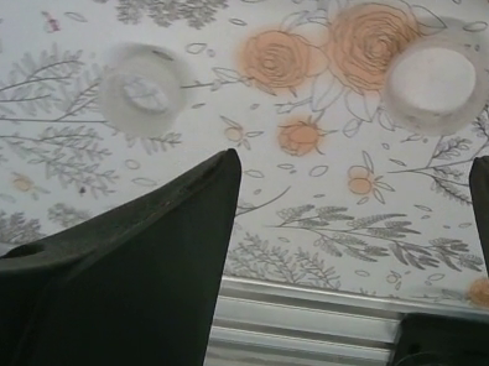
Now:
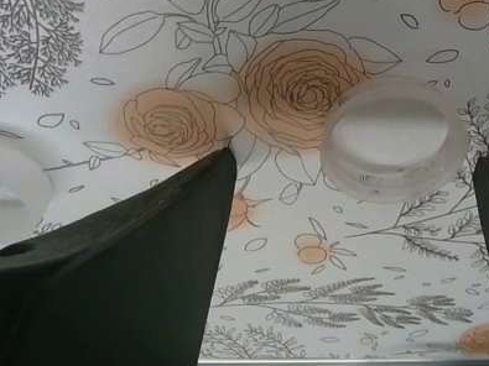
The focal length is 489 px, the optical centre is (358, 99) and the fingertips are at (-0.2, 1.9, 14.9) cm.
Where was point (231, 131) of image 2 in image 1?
[318, 70]
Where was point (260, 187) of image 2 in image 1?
[330, 119]
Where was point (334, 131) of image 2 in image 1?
[391, 77]
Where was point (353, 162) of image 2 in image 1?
[402, 105]
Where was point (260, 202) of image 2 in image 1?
[328, 132]
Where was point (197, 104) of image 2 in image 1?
[298, 46]
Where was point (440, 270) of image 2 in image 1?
[459, 214]
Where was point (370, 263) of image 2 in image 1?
[404, 200]
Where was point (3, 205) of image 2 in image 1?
[145, 112]
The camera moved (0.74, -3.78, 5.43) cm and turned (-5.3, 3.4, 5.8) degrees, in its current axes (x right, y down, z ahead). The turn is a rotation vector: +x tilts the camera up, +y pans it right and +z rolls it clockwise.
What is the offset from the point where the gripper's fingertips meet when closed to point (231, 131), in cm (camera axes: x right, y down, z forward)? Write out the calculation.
Same point in image 1: (318, 70)
Lens distortion: small
With the camera's turn undone = (318, 70) rotated by (5.3, -3.4, -5.8) degrees = (283, 30)
Disparity in y = 30 - 131 = -101 px
Pixels from centre = 30 - 99 = -69 px
Depth = (focal length · move down - pixels from centre · move ahead) / disparity = (489 · (-3.78) - (-69) · 5.43) / (-101) = (-1848.42 - (-374.67)) / (-101) = -1473.75 / (-101) = 14.6 cm
Right of the camera = (x - centre x) · depth / focal length = (231 - 358) · 14.6 / 489 = -3.8 cm
Down from the camera = (y - centre y) · depth / focal length = (131 - 99) · 14.6 / 489 = 1.0 cm
Offset = (right, down, depth) - fingertips = (-3.8, 1.0, 14.6) - (-0.2, 1.9, 14.9) = (-3.6, -0.9, -0.3) cm
Between the fingers? maybe
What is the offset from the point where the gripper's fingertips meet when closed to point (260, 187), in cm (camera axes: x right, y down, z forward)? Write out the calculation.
Same point in image 1: (330, 119)
Lens distortion: small
With the camera's turn undone = (330, 119) rotated by (5.3, -3.4, -5.8) degrees = (301, 78)
Disparity in y = 78 - 187 = -109 px
Pixels from centre = 78 - 99 = -21 px
Depth = (focal length · move down - pixels from centre · move ahead) / disparity = (489 · (-3.78) - (-21) · 5.43) / (-109) = (-1848.42 - (-114.03)) / (-109) = -1734.39 / (-109) = 15.9 cm
Right of the camera = (x - centre x) · depth / focal length = (260 - 358) · 15.9 / 489 = -3.2 cm
Down from the camera = (y - centre y) · depth / focal length = (187 - 99) · 15.9 / 489 = 2.9 cm
Offset = (right, down, depth) - fingertips = (-3.2, 2.9, 15.9) - (-0.2, 1.9, 14.9) = (-3.0, 1.0, 1.0) cm
Between the fingers? maybe
